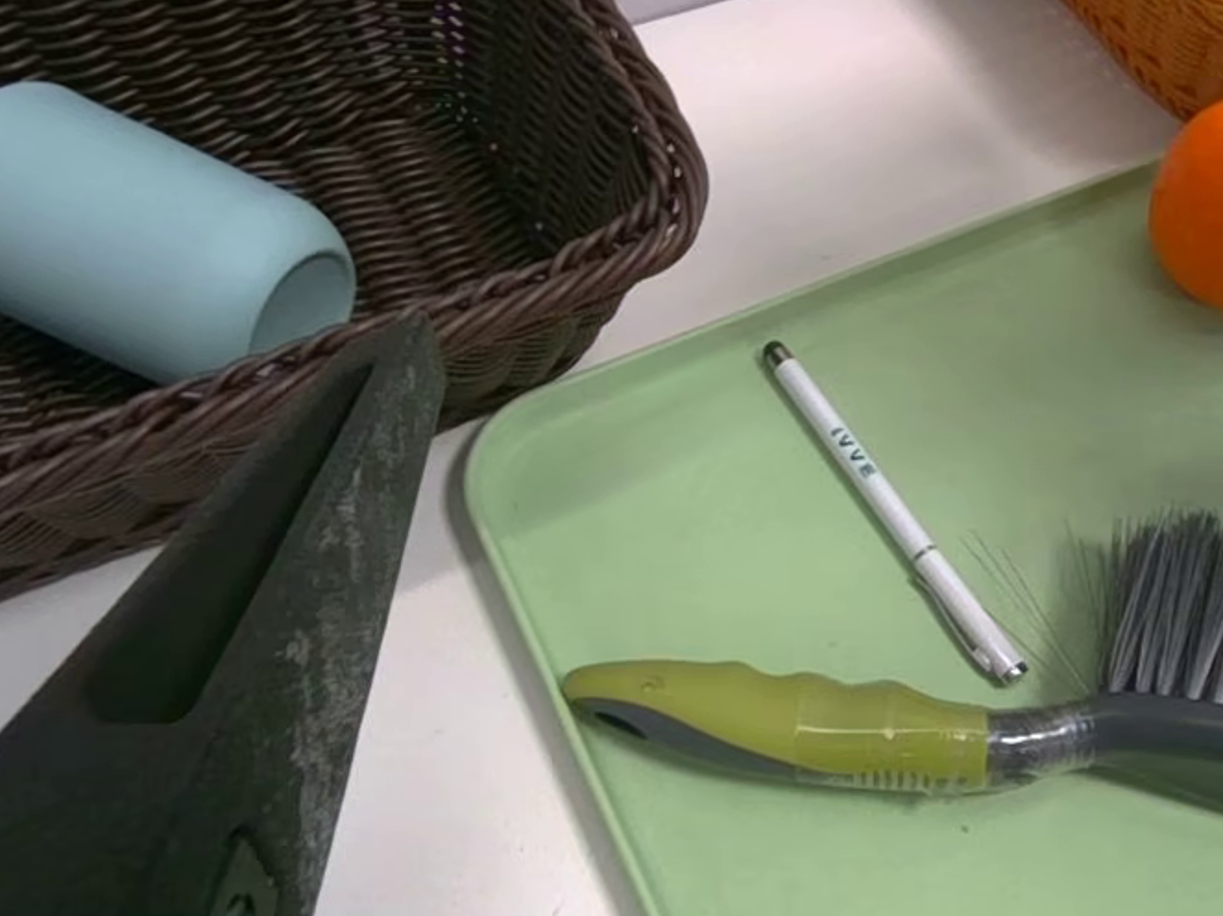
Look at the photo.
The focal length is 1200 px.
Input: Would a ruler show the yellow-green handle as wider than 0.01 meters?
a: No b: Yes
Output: b
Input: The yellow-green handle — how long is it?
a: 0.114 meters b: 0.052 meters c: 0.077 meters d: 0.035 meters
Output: a
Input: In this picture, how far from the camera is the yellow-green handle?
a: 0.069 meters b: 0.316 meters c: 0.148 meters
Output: b
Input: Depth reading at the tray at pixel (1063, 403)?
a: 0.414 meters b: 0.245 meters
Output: a
